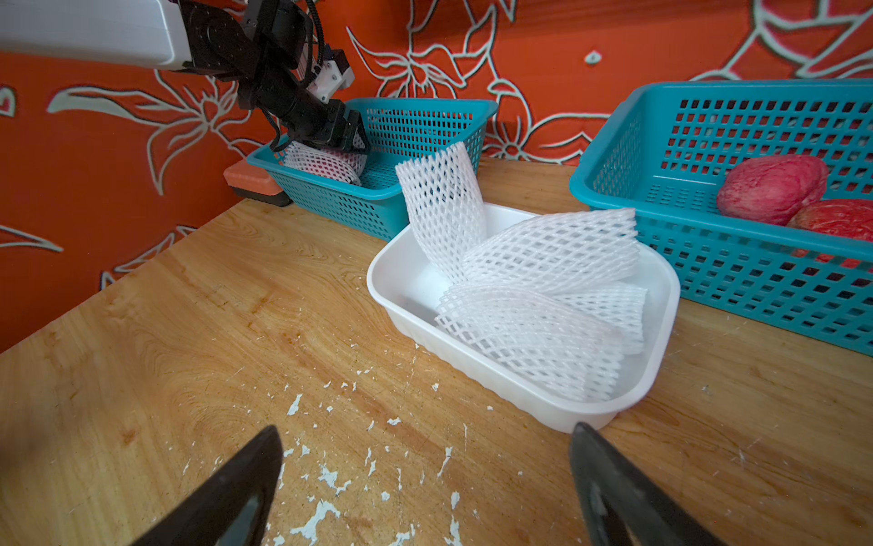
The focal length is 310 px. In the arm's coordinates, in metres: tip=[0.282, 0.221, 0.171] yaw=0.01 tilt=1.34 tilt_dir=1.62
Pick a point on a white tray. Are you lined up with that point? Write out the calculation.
White tray: at (519, 392)
Where the gripper would land if lowered straight down: below the picture
Offset right in the picture ≈ 0.044 m
Offset up in the picture ≈ 0.070 m
Picture right, in the arm's axes = (cos(yaw), sin(yaw)) = (cos(0.01), sin(0.01)) = (1.000, 0.010)
Picture up, in the arm's axes = (-sin(yaw), cos(yaw)) = (-0.010, 1.000)
Move = offset right * picture right + offset up * picture up = 0.044 * (1.000, 0.010) + 0.070 * (-0.010, 1.000) = (0.043, 0.070) m
Target = tip + move = (0.282, 0.221) + (0.043, 0.070) = (0.325, 0.291) m
Distance to move = sqrt(0.043^2 + 0.070^2) = 0.082 m
Lined up (within 0.02 m)? 0.082 >= 0.02, so no
